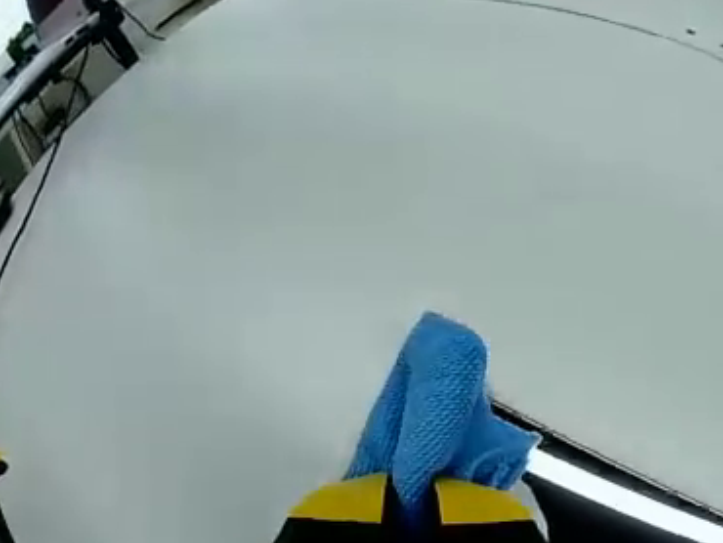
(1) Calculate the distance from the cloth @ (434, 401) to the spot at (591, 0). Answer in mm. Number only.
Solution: 417
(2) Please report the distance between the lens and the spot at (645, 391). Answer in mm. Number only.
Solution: 122
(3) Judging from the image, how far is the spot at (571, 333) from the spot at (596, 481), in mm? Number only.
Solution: 59
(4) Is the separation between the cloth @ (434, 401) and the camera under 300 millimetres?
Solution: Yes.
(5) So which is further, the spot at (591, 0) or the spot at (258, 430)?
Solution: spot at (591, 0)
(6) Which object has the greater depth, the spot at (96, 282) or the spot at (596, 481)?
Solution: spot at (96, 282)
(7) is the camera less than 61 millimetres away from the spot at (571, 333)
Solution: No.
